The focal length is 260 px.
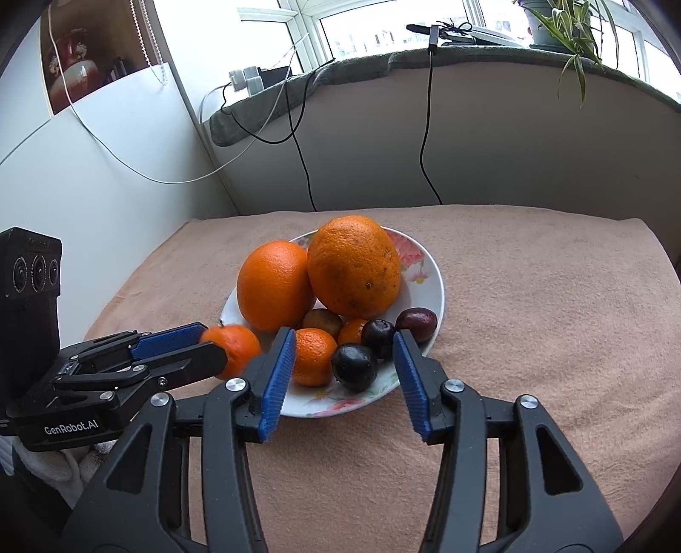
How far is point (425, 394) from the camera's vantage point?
0.07 metres

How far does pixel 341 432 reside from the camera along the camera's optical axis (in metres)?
0.14

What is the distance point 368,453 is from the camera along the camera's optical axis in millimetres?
126

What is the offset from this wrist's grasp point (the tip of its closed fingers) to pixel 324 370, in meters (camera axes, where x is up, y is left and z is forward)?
(-0.024, 0.011, 0.019)

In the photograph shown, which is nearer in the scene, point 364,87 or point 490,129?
point 490,129

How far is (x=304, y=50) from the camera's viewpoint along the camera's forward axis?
851 millimetres

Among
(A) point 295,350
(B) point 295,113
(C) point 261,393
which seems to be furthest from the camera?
(B) point 295,113

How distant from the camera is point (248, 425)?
6.3 centimetres

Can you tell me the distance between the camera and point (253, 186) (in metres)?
0.57

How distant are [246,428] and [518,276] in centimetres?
22.0

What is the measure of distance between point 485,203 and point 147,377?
1.542ft

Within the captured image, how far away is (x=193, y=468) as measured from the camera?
0.434 ft

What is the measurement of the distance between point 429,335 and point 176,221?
22.45 inches

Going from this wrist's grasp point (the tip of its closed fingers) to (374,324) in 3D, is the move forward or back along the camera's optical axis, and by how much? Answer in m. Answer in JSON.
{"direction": "forward", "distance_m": 0.024}

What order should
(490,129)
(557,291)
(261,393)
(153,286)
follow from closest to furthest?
(261,393) < (557,291) < (490,129) < (153,286)

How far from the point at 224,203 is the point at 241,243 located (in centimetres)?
33.8

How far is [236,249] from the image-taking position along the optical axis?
0.35 meters

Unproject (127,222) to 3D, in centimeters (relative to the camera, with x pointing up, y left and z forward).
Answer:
(9.2, 42.6, 38.6)

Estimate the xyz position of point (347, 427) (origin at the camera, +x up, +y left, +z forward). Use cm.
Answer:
(-9.9, -0.4, 14.2)

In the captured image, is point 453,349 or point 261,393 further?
point 453,349

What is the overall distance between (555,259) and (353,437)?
0.23 meters

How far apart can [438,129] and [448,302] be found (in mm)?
283

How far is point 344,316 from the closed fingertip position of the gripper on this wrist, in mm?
52

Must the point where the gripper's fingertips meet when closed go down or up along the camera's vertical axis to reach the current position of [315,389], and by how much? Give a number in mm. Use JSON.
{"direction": "down", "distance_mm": 39}

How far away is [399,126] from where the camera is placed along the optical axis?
1.171ft

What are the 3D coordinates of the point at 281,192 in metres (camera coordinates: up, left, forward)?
(0.167, 0.129, 0.542)

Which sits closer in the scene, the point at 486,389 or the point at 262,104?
the point at 486,389
